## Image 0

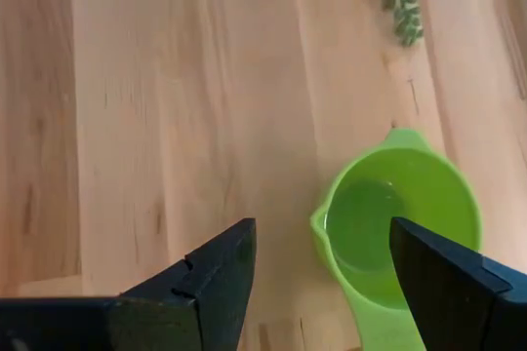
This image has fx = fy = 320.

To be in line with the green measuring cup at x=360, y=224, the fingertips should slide 28mm right.
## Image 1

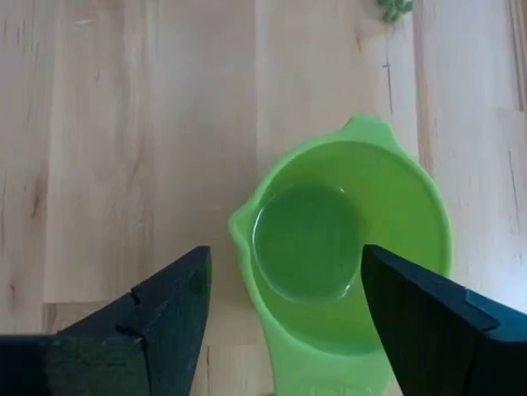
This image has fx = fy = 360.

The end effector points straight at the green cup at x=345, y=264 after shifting 32mm right and 34mm down.
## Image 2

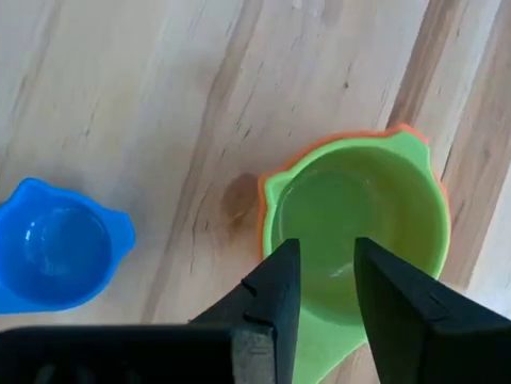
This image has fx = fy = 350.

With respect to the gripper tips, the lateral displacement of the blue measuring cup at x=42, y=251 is 132mm left.
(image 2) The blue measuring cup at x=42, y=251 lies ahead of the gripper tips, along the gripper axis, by 45mm.
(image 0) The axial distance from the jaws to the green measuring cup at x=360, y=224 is 73mm.
